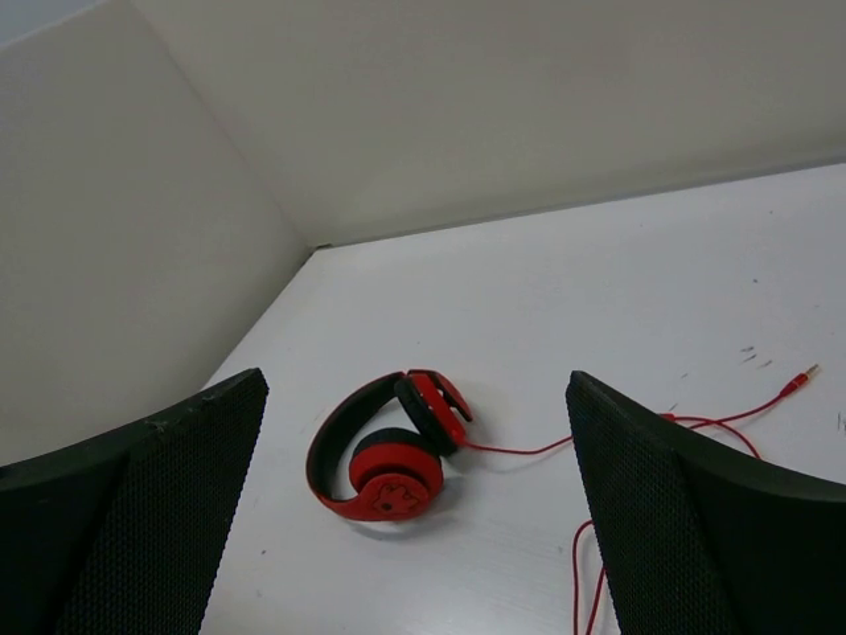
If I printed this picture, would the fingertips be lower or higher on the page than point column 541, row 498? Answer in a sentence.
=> In the picture, the fingertips appear higher than point column 541, row 498.
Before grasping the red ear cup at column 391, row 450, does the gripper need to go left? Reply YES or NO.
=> YES
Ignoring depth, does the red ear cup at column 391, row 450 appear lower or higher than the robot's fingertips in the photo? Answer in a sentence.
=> In the photo, the red ear cup at column 391, row 450 appears lower than the robot's fingertips.
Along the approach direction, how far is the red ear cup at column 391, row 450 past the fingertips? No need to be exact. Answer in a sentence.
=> Along the tool axis, the red ear cup at column 391, row 450 sits beyond the tool tip by 121 mm.
